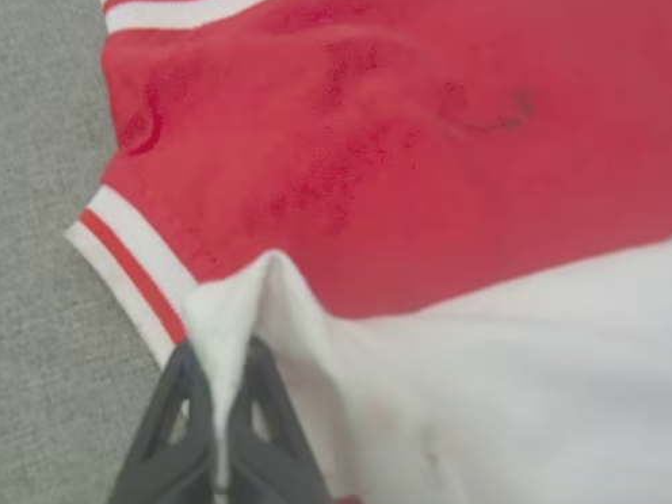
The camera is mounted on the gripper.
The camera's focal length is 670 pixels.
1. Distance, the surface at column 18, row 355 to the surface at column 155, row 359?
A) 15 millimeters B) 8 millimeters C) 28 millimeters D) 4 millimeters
C
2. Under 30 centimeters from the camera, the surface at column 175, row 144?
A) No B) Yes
B
